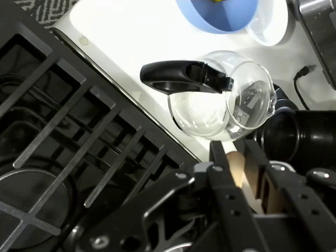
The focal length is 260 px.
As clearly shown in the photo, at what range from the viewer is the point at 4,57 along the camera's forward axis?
32.8cm

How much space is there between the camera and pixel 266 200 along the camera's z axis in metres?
0.129

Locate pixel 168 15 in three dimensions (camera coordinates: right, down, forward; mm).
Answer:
(1, -189, 443)

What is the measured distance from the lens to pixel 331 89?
27.81 inches

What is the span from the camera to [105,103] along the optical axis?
1.232 ft

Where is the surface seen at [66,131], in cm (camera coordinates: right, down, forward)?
(-14.4, 0.7, 38.0)

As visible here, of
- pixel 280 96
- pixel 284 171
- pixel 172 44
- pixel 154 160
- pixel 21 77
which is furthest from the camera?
pixel 280 96

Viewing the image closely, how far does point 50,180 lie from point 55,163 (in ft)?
0.077

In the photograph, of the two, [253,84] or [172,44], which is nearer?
[253,84]

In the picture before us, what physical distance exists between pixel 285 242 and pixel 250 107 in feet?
0.988

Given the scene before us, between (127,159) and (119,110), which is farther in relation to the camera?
(127,159)

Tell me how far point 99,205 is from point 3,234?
0.399 ft

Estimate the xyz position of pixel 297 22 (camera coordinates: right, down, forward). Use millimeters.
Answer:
(320, -256, 612)

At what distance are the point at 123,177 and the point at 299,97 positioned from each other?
1.578ft

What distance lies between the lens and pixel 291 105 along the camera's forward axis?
0.543m

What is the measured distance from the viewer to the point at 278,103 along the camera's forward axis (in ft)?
1.705

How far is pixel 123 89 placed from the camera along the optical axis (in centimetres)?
41.1

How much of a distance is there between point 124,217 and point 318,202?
71mm

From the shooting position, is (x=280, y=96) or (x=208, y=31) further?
(x=280, y=96)

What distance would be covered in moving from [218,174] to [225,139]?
0.408 meters

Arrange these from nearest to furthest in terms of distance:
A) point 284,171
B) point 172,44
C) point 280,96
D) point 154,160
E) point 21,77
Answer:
point 284,171
point 21,77
point 154,160
point 172,44
point 280,96

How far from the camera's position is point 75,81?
36.1 cm

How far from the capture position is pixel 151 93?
437 millimetres
